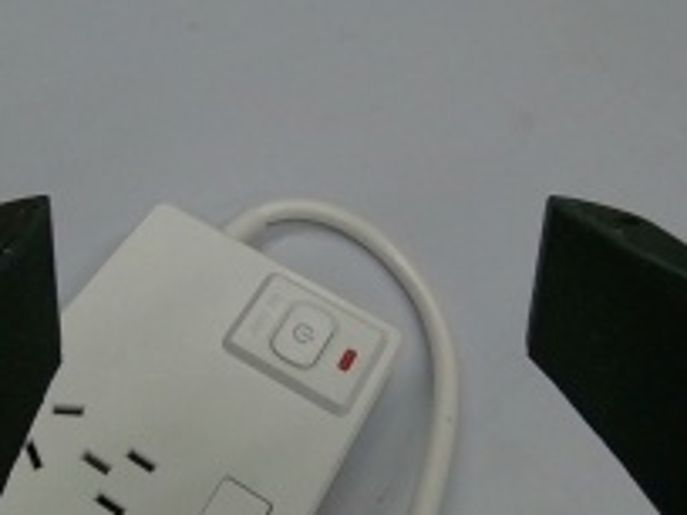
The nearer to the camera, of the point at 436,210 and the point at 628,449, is the point at 628,449.
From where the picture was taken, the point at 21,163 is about 24.9 centimeters away.
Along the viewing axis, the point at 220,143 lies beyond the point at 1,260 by 18.7 centimeters.
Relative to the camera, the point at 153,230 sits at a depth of 21.6 centimeters.
